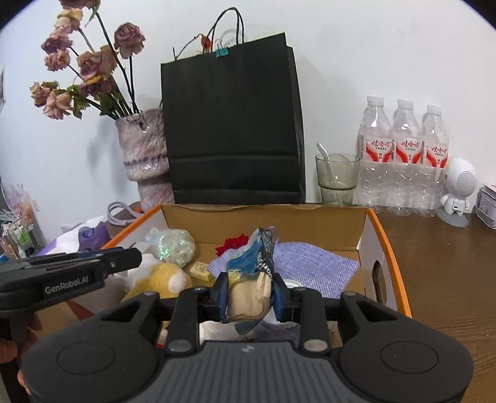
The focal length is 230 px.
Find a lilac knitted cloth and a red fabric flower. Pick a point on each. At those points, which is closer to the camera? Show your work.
Lilac knitted cloth: pixel (313, 268), depth ≈ 20.3 cm
Red fabric flower: pixel (231, 243), depth ≈ 30.0 cm
Compare the depths: 20.3 < 30.0
Closer to the camera: lilac knitted cloth
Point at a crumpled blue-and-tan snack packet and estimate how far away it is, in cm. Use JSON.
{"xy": [251, 279], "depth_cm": 12.2}
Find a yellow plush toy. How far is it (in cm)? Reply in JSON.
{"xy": [158, 277], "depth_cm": 22.0}
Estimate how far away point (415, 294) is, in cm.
22.1
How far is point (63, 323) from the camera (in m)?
0.23
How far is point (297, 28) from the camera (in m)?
0.32
